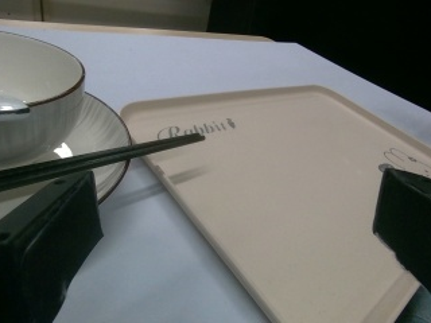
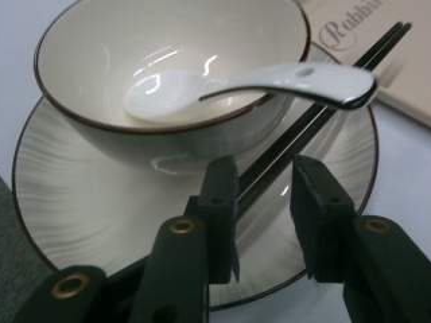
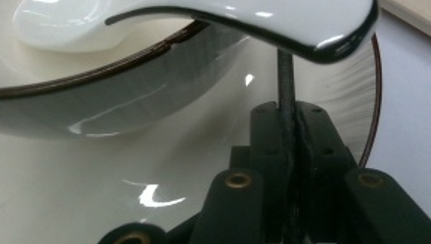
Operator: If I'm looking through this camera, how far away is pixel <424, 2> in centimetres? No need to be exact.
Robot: 15 cm
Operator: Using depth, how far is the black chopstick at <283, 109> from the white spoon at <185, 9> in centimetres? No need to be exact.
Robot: 5 cm
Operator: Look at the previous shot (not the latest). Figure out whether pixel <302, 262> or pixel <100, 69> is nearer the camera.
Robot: pixel <302, 262>
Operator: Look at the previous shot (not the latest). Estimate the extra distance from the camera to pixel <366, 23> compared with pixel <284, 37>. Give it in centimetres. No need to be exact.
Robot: 10 cm
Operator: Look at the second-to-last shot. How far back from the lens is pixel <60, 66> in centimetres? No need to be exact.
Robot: 13 cm
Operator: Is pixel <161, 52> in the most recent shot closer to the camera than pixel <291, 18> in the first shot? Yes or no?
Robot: yes
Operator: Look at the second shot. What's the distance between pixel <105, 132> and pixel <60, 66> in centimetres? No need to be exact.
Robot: 6 cm
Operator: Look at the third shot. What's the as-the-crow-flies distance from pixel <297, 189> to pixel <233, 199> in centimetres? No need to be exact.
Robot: 3 cm
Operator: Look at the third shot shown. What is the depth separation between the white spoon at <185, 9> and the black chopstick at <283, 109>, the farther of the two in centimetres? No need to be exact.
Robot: 4 cm
